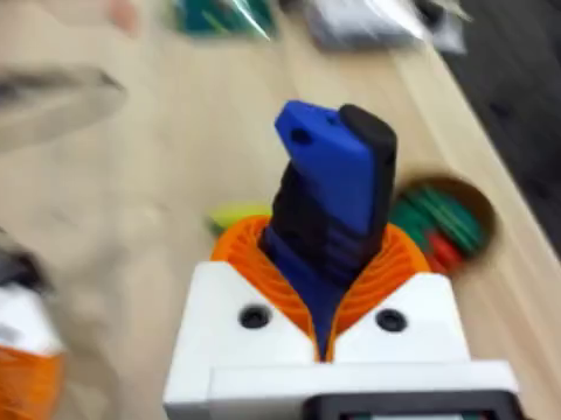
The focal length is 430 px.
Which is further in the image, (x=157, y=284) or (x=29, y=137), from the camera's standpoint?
(x=29, y=137)

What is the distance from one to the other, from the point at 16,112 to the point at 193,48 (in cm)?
28.2

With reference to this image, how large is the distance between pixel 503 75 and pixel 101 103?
1.892 m

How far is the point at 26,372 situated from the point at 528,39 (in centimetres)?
247.0

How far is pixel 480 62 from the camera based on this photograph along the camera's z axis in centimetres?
196.6

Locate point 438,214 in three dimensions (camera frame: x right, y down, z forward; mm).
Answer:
(189, 5, 499)

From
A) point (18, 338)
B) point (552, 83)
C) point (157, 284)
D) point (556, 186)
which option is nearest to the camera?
point (18, 338)

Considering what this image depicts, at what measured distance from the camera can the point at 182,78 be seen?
27.19 inches

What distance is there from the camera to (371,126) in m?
0.166

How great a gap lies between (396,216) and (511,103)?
1.686 m

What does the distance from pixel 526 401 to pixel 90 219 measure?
1.898ft

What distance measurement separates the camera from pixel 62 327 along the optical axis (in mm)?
494

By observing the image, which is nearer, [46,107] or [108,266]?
[108,266]

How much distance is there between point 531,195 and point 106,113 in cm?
158.1

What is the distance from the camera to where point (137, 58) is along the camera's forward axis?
70.4 cm

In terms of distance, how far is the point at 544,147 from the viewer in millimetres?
1736

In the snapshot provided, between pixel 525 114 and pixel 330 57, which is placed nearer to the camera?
pixel 330 57

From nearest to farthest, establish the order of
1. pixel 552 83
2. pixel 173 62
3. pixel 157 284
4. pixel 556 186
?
1. pixel 157 284
2. pixel 173 62
3. pixel 556 186
4. pixel 552 83

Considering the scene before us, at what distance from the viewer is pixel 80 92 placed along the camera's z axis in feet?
2.168

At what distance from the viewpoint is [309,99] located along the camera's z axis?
69.4cm

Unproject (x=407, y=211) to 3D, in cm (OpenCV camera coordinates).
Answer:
(15.3, 0.2, 50.5)

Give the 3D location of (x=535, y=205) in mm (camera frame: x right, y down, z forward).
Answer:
(991, -16, 1599)

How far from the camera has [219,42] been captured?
2.427ft
